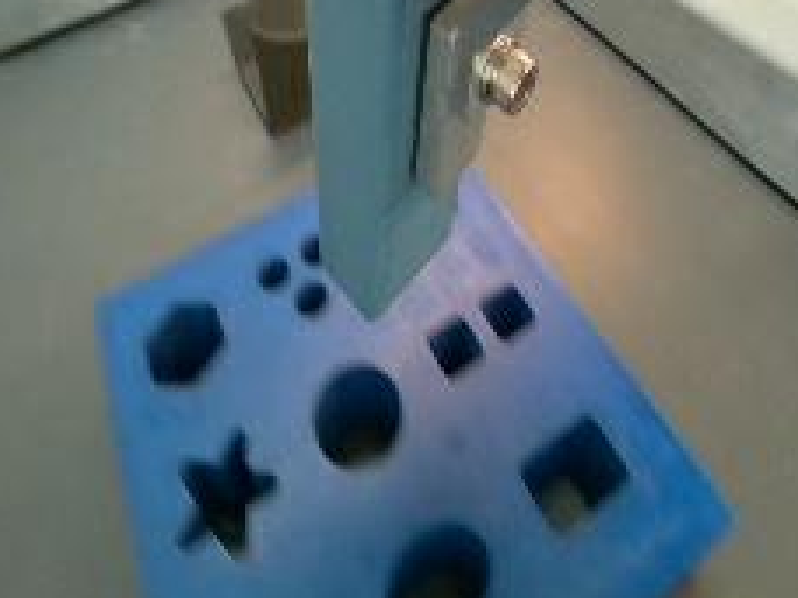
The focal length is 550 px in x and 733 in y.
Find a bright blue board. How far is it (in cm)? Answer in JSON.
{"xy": [519, 466], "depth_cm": 24.3}
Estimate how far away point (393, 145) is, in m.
0.13
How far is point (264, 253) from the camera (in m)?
0.32
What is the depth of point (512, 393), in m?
0.26
